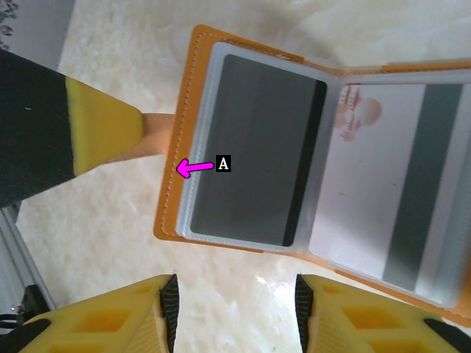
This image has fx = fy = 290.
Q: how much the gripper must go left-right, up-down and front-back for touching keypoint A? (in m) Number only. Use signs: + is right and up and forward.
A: [-0.027, 0.018, 0.055]
